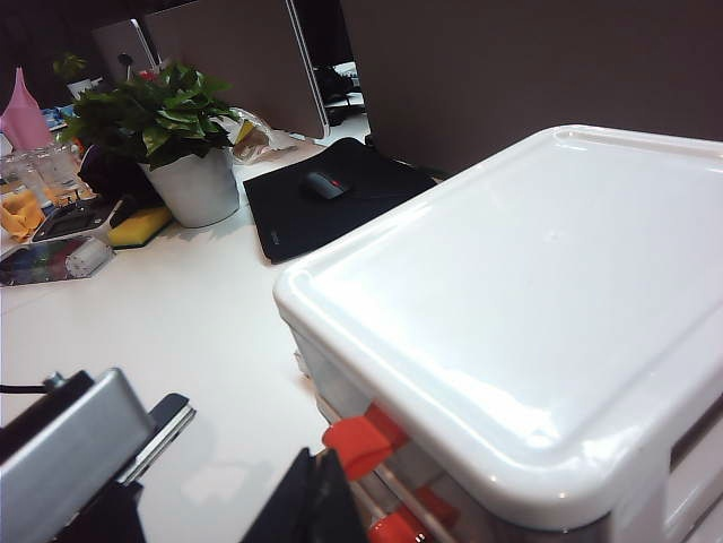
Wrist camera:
- Tell me the distance from the camera to the surface at (x=154, y=468). [mm]
- 469 mm
- Checking: how far is the surface at (x=69, y=59) from my camera right now, in mm?
- 3140 mm
- For the surface at (x=88, y=48) and the surface at (x=566, y=94), which is farther from the camera?
- the surface at (x=88, y=48)
